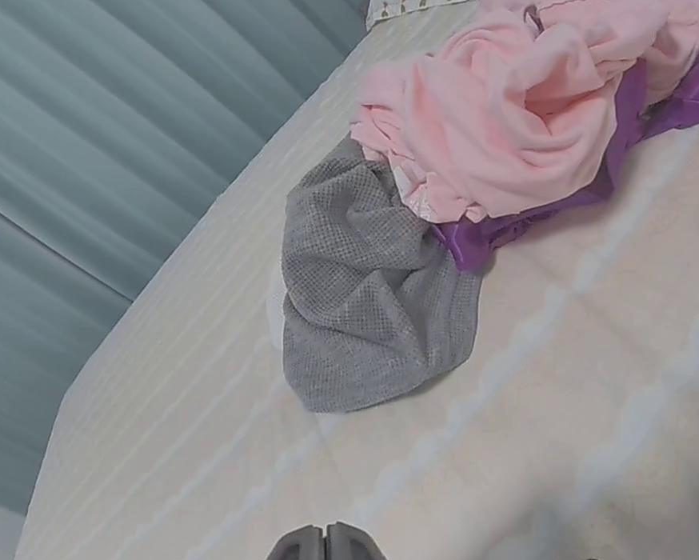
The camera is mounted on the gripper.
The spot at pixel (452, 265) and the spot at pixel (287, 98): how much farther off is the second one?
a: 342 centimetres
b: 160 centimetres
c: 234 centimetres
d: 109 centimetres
d
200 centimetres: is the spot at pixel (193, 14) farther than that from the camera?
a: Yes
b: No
b
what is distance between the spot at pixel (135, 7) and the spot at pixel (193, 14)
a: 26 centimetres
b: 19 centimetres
b
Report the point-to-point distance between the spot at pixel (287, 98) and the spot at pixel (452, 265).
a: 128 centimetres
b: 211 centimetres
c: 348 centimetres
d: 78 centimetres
a
